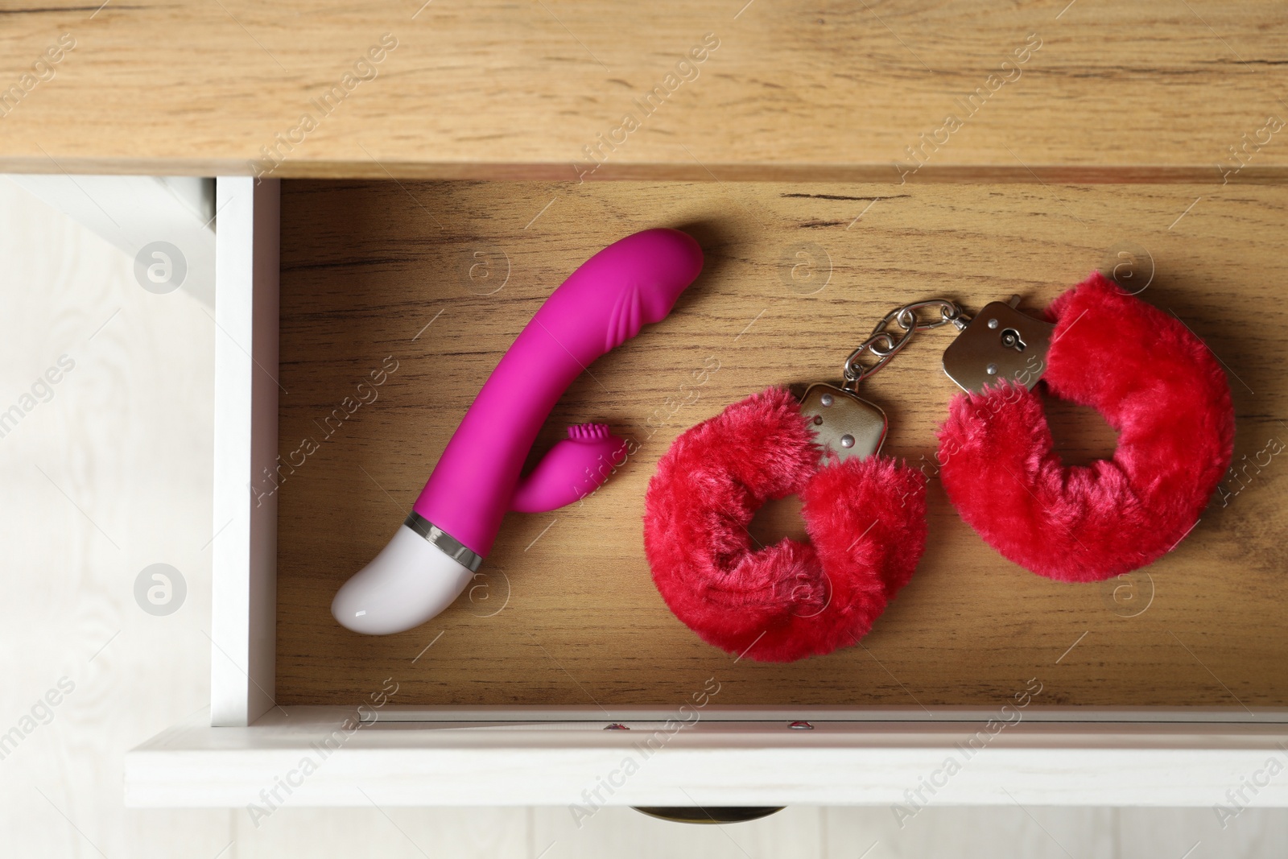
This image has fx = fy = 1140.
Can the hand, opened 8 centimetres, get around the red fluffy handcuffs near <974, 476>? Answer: no
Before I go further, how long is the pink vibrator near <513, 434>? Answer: I'd guess 19.3 centimetres.
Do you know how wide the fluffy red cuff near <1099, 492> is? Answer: That'd be about 11.3 centimetres.
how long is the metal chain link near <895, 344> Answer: close to 5.4 centimetres
